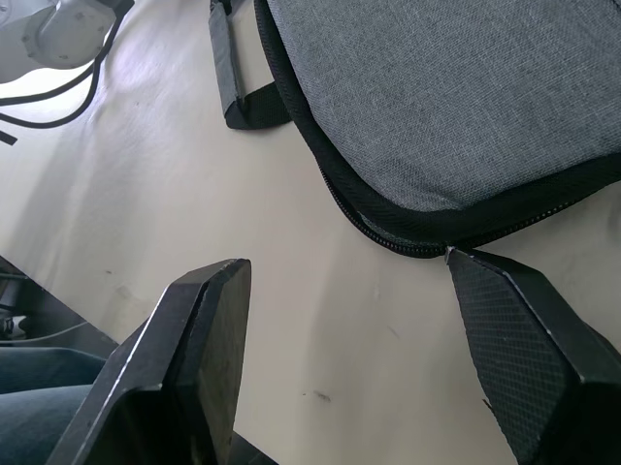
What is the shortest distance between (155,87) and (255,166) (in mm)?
150

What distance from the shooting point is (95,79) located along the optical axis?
1.196 feet

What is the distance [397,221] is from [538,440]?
0.053m

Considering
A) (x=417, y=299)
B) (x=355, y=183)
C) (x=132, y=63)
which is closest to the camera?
(x=355, y=183)

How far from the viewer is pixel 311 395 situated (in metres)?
0.142

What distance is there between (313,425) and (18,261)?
32.5 cm

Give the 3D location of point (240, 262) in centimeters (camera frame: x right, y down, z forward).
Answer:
(-1.9, 0.9, 10.7)

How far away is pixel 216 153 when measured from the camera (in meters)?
0.224

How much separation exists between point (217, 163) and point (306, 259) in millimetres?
92

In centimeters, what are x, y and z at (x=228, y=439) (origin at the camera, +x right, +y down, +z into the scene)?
(-1.5, 4.0, 7.1)

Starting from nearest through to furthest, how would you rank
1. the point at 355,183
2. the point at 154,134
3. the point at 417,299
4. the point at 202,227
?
1. the point at 355,183
2. the point at 417,299
3. the point at 202,227
4. the point at 154,134

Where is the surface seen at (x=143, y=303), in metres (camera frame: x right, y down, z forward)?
(-0.095, 0.043, 0.218)

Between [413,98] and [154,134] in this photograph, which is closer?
[413,98]

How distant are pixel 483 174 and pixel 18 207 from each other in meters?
0.434

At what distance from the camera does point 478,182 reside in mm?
86

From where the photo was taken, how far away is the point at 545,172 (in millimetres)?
82

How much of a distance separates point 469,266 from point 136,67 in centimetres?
33.0

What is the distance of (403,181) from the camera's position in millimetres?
95

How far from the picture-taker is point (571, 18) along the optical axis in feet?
0.271

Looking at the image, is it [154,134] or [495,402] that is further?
[154,134]

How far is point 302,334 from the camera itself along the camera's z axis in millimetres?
153

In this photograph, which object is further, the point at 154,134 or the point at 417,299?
the point at 154,134

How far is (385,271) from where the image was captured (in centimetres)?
14.1
